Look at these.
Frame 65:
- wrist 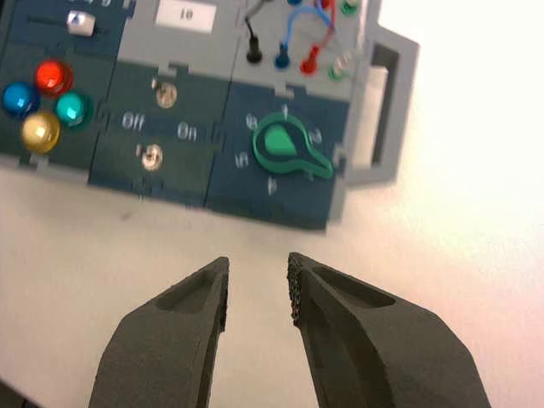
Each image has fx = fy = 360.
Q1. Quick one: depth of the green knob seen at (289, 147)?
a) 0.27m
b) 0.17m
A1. a)

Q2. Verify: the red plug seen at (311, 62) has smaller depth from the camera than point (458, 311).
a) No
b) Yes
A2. b)

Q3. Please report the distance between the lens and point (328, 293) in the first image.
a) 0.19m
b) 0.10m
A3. b)

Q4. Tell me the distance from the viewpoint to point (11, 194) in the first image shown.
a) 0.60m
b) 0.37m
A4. b)

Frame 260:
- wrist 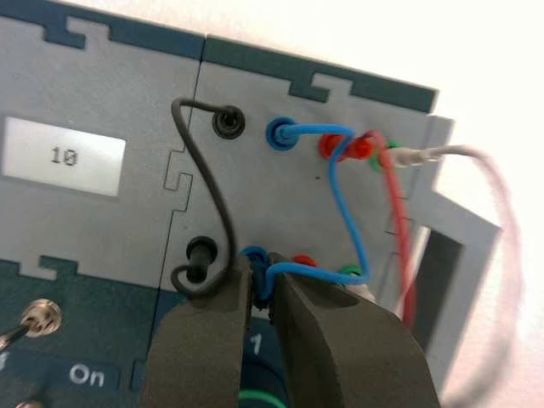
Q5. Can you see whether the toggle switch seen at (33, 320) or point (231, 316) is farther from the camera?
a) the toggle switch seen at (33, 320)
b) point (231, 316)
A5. a)

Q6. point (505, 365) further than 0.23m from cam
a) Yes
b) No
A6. a)

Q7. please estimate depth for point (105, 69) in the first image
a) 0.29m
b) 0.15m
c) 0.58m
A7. a)

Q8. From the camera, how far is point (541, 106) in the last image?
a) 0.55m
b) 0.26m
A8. b)

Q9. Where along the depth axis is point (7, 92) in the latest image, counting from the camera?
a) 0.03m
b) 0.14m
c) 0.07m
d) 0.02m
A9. b)

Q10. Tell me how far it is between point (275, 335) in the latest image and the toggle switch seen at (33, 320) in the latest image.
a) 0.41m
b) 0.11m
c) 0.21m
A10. b)

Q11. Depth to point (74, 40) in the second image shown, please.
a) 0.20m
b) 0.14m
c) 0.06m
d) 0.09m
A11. b)

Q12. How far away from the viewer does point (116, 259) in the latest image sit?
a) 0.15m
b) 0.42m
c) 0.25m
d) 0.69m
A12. a)

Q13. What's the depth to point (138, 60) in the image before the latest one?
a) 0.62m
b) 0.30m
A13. b)

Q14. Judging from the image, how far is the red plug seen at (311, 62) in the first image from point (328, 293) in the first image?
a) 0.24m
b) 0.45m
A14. a)

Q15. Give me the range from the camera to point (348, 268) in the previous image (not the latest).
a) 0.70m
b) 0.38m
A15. b)

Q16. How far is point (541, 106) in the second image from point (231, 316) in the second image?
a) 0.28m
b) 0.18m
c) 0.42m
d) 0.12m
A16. a)

